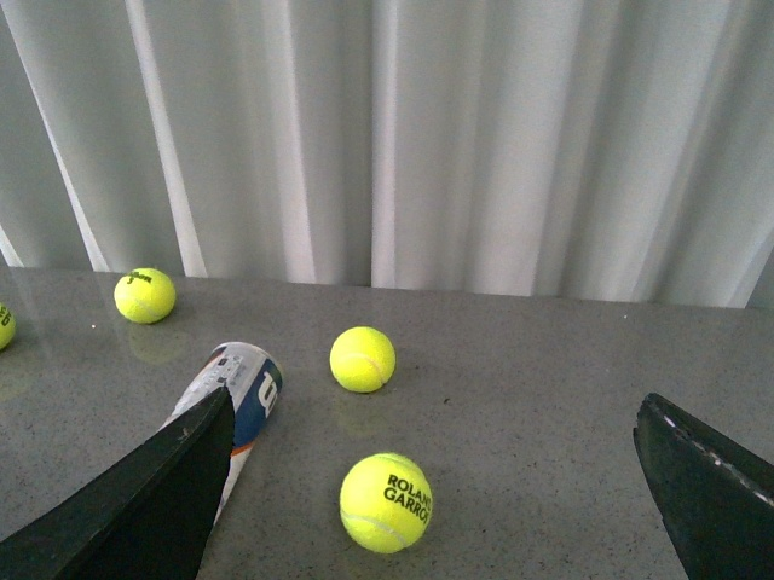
Query: If a sonar at the camera pinged, whose echo would come back first, the yellow ball at (360,353) or the marked ball at (385,500)?
Result: The marked ball
Query: Would a stick that only spans the distance from the camera to the marked ball at (385,500) be long enough to touch the yellow ball at (360,353) from the camera?
Result: No
